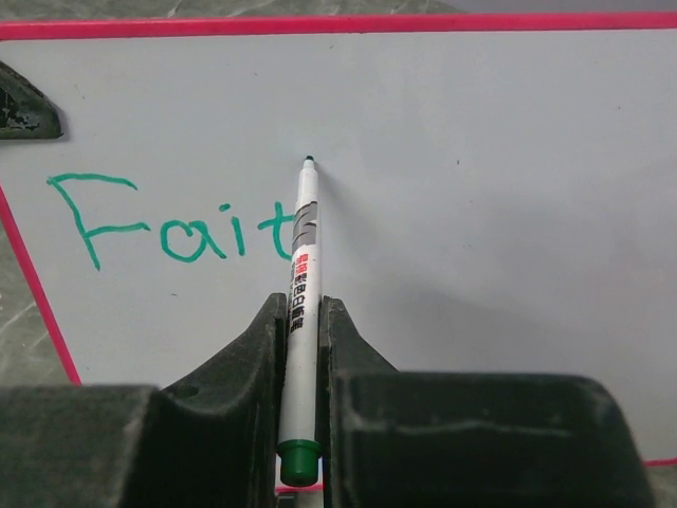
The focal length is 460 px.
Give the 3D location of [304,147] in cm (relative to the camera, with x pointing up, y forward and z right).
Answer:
(4.6, 19.7, -1.5)

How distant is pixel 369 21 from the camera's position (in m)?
0.173

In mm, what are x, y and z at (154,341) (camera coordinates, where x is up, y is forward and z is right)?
(-47, 246, -100)

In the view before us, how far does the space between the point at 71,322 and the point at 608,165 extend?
27.5 centimetres

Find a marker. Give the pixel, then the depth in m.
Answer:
[303, 254], 0.147 m

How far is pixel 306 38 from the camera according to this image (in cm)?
17.5

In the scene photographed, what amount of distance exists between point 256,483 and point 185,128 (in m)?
0.153

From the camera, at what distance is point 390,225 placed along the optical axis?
22.0cm

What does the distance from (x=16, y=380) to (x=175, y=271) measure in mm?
244

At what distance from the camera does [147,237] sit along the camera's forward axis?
0.214 m

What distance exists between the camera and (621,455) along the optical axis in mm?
31

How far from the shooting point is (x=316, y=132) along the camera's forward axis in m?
0.194

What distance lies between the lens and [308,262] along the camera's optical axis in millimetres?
144

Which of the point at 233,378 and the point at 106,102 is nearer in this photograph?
the point at 233,378

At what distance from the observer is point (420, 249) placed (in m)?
0.228

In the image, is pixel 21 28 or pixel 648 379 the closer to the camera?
pixel 21 28

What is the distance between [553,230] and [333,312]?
147 mm
